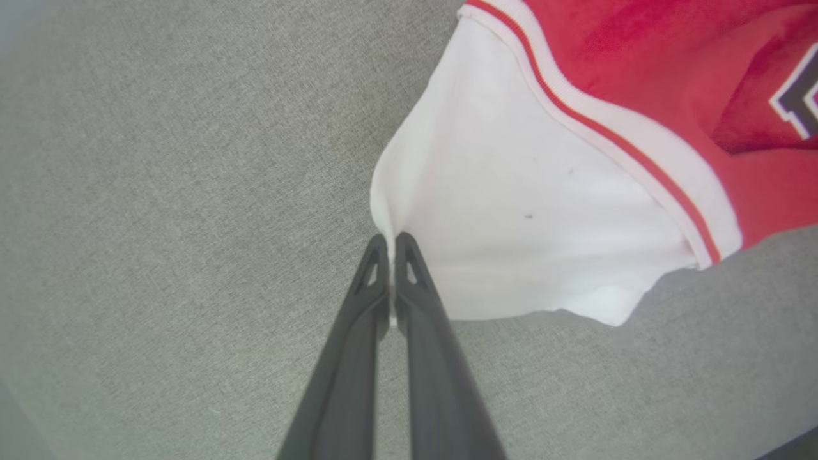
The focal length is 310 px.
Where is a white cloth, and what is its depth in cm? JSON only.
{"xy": [524, 203], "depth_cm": 14.3}
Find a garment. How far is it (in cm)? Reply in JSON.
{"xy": [578, 152], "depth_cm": 14.0}
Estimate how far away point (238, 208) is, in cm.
16.5
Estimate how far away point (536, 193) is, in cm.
14.0
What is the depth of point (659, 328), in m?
0.156
